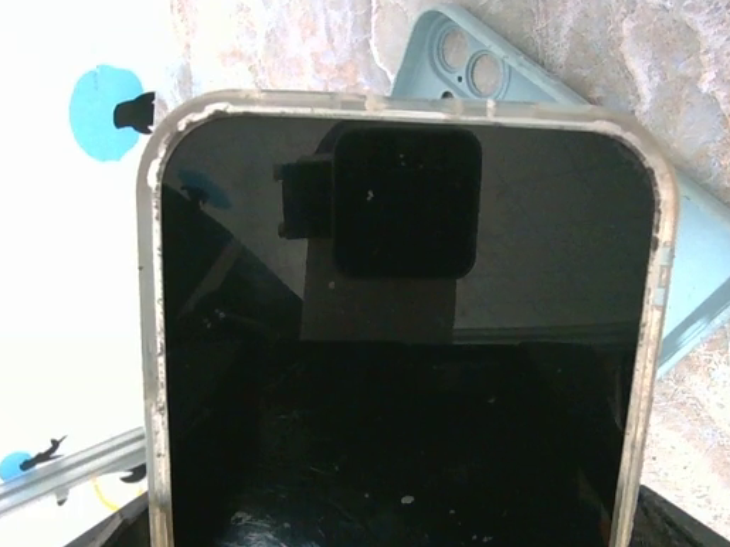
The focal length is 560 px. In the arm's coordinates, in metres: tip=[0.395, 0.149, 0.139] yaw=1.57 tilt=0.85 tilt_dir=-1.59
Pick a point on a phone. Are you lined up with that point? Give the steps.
Phone: pixel (403, 299)
Going straight down, the gripper lands at: (397, 518)
Gap right in the image ≈ -0.002 m
Gap up in the image ≈ 0.039 m
Image right, in the arm's axes = (cos(yaw), sin(yaw)) = (cos(1.57), sin(1.57)) = (0.001, 1.000)
Image up, in the arm's axes = (-sin(yaw), cos(yaw)) = (-1.000, 0.001)
Move = gap right × image right + gap up × image up = -0.002 × (0.001, 1.000) + 0.039 × (-1.000, 0.001) = (-0.039, -0.002) m
Target = tip + move = (0.395, 0.149) + (-0.039, -0.002) = (0.356, 0.147) m
Distance to move = √((-0.039)² + (-0.002)²) = 0.039 m
Lined up (within 0.02 m)? 0.039 ≥ 0.02, so no
